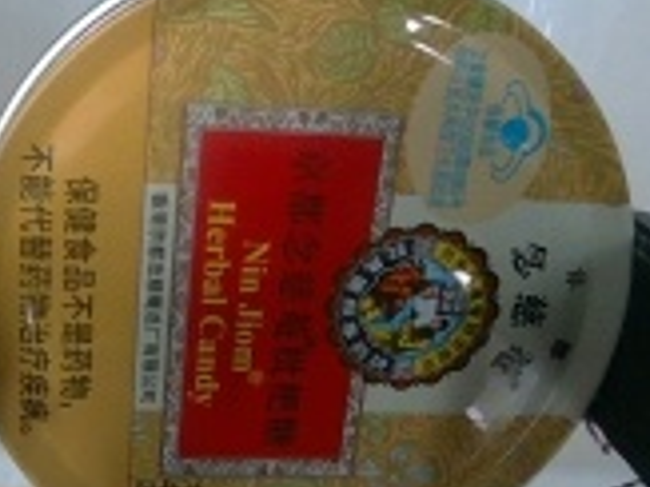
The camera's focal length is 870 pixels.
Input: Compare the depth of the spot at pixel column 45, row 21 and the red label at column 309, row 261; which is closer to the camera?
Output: The red label at column 309, row 261
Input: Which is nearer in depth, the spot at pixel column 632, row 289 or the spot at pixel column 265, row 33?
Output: The spot at pixel column 265, row 33
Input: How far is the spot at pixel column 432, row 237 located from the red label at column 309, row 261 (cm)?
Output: 1.2 centimetres
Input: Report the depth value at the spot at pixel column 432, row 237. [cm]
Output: 8.6 centimetres
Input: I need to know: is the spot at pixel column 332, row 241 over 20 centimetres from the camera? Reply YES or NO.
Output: NO
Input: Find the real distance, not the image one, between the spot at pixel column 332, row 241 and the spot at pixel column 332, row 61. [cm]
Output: 1.7 centimetres
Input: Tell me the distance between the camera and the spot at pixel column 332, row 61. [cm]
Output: 7.8 centimetres
